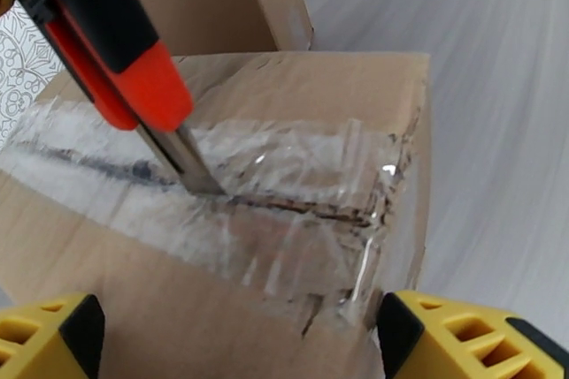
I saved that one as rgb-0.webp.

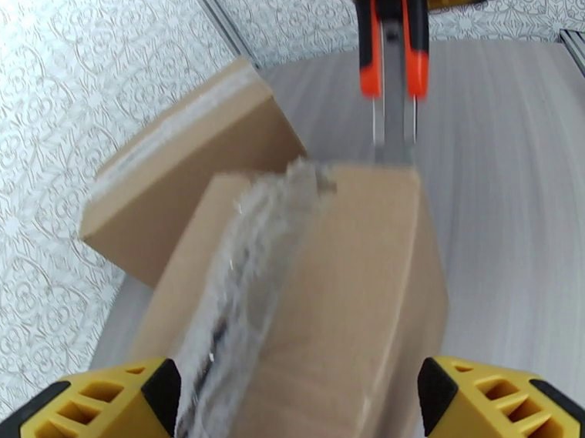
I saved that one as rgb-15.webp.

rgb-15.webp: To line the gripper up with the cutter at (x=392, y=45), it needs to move 3.9 cm to the right.
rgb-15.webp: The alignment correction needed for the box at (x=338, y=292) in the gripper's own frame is 1.4 cm to the right and 0.5 cm up.
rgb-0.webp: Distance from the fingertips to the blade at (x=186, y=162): 4.6 cm.
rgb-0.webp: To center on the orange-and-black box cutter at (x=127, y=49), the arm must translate left.
